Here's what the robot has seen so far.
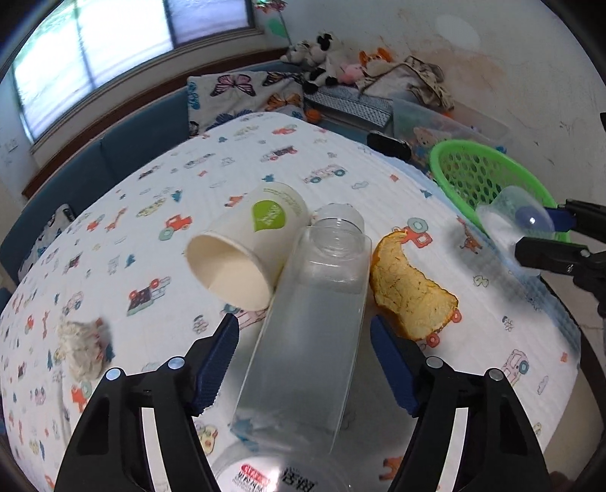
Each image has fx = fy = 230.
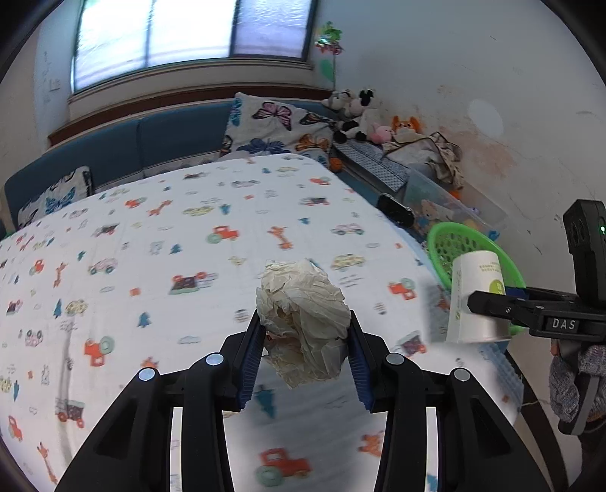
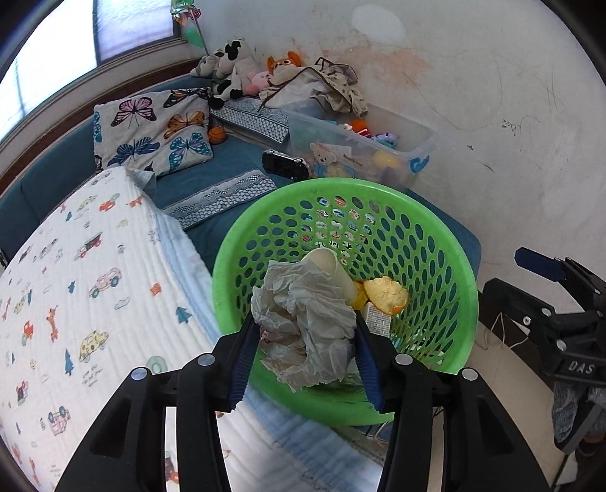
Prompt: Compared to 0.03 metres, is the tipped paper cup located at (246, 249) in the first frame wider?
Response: Yes

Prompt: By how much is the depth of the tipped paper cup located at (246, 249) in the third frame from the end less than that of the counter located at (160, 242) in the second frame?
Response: 0.164 metres

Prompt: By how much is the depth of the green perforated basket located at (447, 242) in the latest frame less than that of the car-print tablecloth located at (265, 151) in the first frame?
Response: 0.080 metres

